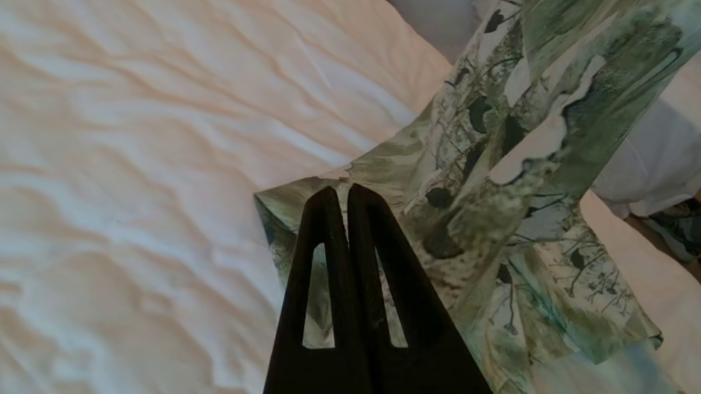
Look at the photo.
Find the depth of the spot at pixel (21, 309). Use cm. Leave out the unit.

27.4

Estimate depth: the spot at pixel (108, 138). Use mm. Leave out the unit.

365

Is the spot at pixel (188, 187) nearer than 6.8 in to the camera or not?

nope

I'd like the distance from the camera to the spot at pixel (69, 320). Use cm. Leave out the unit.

28.2

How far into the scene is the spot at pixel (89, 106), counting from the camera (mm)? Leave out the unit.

373

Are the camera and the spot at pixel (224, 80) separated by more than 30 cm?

yep

